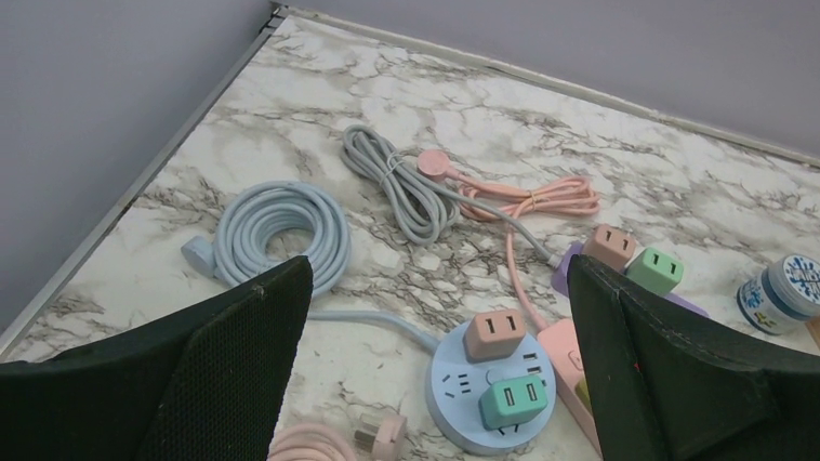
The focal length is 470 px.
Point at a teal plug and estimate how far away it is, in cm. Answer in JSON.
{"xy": [514, 398], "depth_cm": 33.8}
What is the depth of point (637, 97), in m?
0.735
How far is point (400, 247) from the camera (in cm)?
48.3
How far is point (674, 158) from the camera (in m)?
0.668
